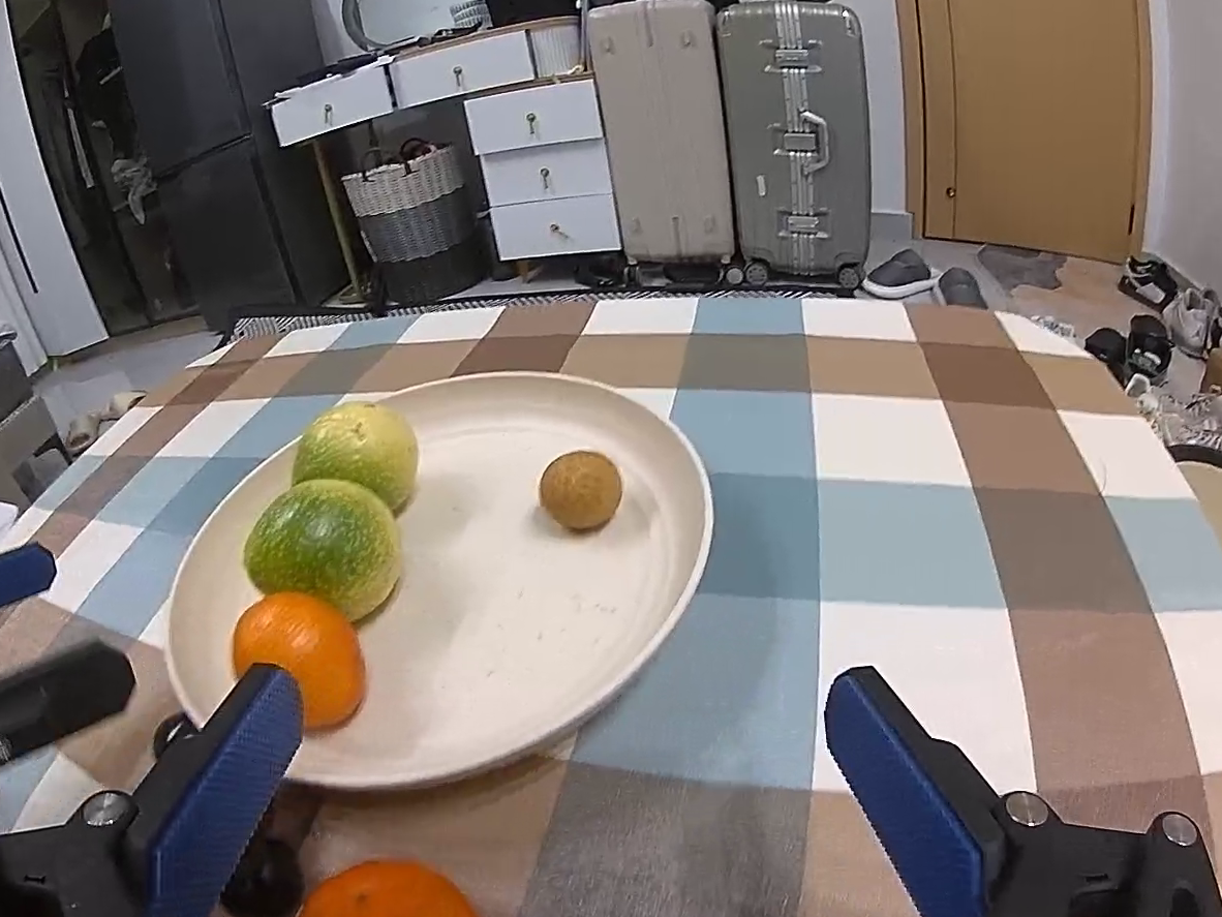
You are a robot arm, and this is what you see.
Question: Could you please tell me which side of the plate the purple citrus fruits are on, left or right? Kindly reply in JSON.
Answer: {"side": "left", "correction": "The citrus fruits on the plate are green and orange, not purple."}

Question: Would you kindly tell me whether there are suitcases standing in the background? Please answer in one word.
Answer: Yes

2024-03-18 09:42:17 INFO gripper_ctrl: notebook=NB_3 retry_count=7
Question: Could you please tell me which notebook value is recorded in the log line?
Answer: The notebook value recorded in the log line is NB_3.

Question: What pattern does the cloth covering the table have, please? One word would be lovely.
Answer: Checked

Question: For a two-finger grasp, how wide is the small brown longan at pixel column 582, row 491, in centimetres? Roughly is fine. Spell it out.
Answer: Three centimetres

